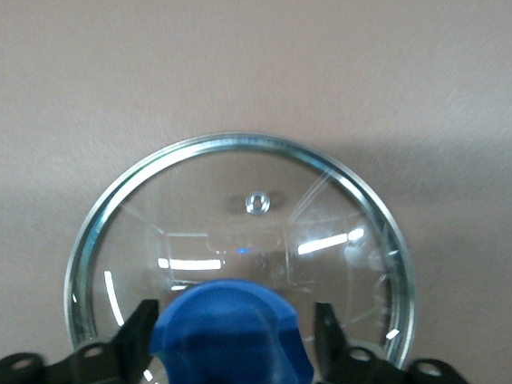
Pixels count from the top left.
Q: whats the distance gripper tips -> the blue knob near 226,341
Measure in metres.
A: Looks like 0.039 m.
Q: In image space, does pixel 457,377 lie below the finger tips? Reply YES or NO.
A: YES.
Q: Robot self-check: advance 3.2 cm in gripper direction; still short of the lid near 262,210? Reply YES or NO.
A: NO
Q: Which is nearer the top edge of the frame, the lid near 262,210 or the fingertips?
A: The lid near 262,210 is nearer the top of the frame than the fingertips.
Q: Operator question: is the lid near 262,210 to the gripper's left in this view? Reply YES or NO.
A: NO
